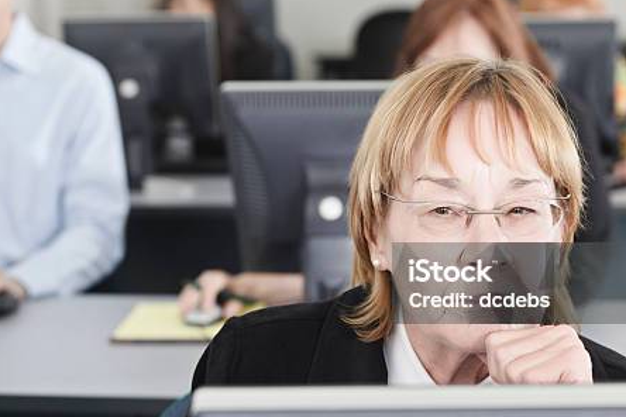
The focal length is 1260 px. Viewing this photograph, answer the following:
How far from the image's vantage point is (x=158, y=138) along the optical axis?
12.6 feet

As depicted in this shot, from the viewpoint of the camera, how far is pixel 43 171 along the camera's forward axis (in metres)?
2.80

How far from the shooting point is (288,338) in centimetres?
119

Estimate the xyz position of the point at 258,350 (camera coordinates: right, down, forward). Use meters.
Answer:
(-0.05, 0.13, 1.19)

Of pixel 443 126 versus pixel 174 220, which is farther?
pixel 174 220

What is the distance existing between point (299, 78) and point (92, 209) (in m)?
4.39

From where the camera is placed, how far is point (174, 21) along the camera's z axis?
366 cm

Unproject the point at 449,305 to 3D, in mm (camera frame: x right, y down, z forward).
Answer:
(82, 59, 763)

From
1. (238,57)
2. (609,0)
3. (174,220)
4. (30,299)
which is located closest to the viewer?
(30,299)

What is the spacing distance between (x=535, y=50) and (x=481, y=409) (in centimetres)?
198

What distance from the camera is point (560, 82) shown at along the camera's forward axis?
3196mm

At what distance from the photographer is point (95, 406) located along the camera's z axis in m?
1.85

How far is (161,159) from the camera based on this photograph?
12.8 feet

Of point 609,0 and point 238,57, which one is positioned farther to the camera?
point 609,0

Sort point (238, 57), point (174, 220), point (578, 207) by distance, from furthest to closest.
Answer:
point (238, 57) → point (174, 220) → point (578, 207)

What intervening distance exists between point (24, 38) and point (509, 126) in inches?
72.9

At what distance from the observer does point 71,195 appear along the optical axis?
9.04 ft

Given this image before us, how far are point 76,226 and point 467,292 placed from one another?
2.05 m

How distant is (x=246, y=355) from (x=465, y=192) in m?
0.27

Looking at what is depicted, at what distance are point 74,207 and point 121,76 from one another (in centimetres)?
82

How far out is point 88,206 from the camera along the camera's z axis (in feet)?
8.98

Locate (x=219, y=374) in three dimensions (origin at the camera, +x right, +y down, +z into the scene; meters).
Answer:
(-0.09, 0.16, 1.18)
